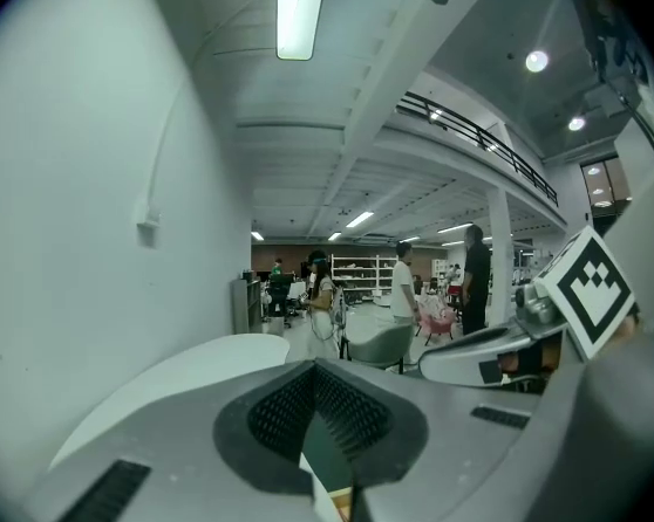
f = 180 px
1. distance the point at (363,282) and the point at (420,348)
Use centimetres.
About 259.3 centimetres.
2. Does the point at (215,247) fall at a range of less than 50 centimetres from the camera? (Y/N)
N.
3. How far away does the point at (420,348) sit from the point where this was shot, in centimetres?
About 271.6 centimetres.
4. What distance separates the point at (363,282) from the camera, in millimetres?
About 5092 millimetres.
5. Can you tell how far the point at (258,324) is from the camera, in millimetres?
About 1965 millimetres.
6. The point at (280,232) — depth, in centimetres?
About 480.3 centimetres.
